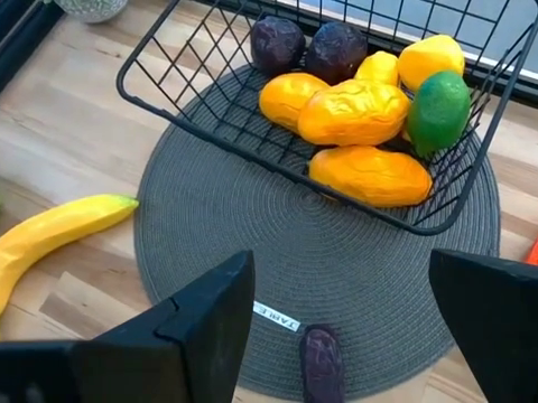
Input: Rotating the picture 90 degrees counterclockwise, which would sit farther right, the yellow curved banana or the green fruit at x=439, y=111?
Output: the yellow curved banana
Input: To slide the yellow curved banana toward the centre of the photo, which side of it should you push on, left or right?
Output: left
Input: For a narrow frame that holds only half the photo, left or right, which half should go in so the yellow curved banana is included?
Output: left
